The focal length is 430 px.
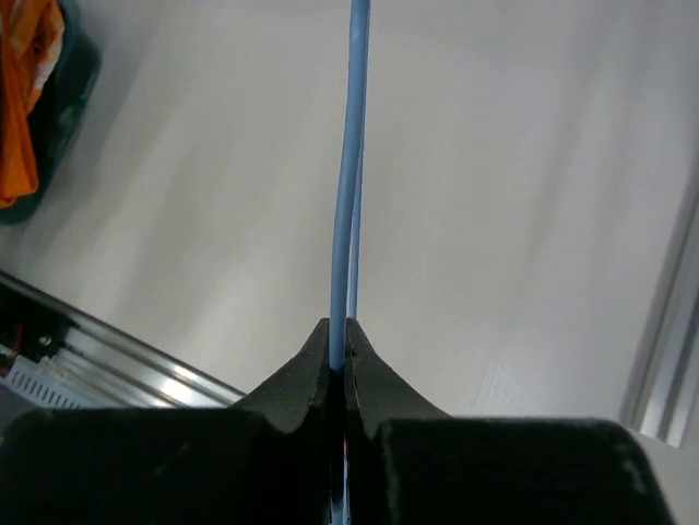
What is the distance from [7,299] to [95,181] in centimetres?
20.2

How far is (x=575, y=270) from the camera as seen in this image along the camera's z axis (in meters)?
0.471

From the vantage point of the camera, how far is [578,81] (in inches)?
19.73

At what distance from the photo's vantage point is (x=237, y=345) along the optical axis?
529mm

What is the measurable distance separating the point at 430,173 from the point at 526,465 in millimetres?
510

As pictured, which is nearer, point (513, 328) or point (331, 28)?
point (513, 328)

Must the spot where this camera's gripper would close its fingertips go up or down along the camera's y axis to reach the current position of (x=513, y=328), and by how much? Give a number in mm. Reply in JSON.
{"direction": "down", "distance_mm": 49}

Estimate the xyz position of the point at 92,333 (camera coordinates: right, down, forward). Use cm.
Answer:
(-34.4, 8.9, 56.8)

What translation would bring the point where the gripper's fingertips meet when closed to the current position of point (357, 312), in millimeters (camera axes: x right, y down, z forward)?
(14, 34, 360)

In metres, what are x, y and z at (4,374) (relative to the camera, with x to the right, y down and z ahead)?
(-0.473, 0.149, 0.581)

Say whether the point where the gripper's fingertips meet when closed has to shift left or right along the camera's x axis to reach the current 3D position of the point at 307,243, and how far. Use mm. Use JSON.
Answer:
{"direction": "left", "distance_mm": 48}

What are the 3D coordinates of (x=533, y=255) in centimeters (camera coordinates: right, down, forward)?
(20.8, -1.2, 48.2)

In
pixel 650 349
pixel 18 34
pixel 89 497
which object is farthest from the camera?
pixel 18 34

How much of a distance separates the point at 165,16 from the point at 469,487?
75.9cm

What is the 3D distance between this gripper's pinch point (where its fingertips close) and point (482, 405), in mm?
377

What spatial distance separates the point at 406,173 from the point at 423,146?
40 millimetres

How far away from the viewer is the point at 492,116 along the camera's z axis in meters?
0.514

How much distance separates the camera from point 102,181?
1.973 ft

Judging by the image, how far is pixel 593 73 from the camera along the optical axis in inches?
19.67

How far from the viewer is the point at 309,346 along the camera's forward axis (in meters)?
0.113

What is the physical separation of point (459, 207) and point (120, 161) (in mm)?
470

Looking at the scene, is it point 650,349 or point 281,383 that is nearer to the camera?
point 281,383

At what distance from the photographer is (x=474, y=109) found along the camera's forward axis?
0.519 m

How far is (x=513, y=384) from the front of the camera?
0.466m

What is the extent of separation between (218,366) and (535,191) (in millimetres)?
433

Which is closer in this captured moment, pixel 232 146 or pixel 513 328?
pixel 513 328

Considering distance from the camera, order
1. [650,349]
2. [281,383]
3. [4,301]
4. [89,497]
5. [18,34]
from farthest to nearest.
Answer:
[4,301]
[18,34]
[650,349]
[281,383]
[89,497]
